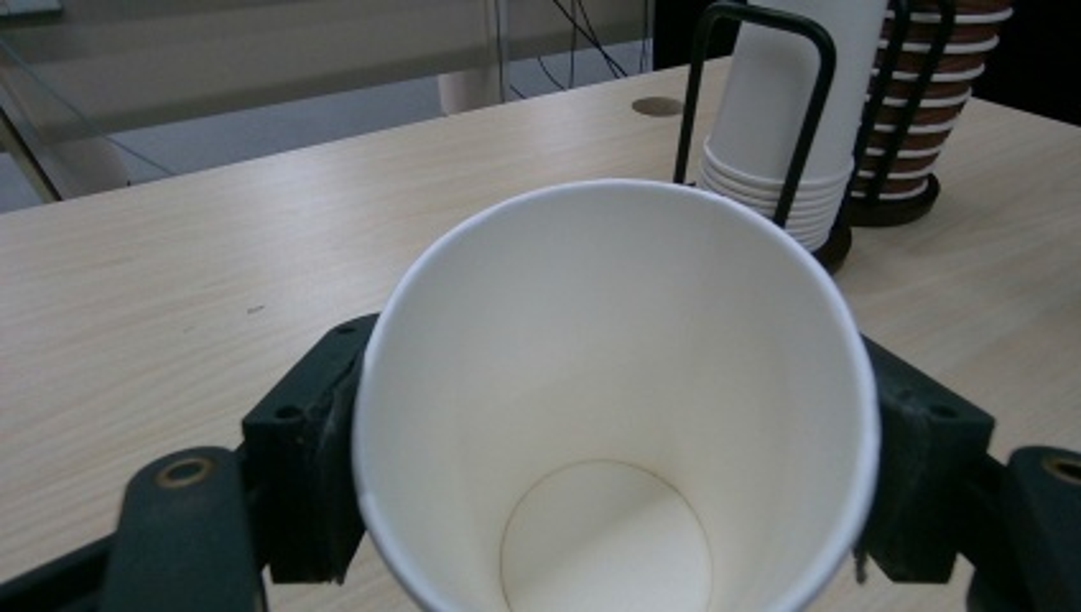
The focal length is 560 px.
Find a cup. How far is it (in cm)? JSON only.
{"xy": [613, 393], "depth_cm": 13.0}
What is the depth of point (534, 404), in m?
0.12
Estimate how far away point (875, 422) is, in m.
0.07
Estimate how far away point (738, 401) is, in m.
0.10
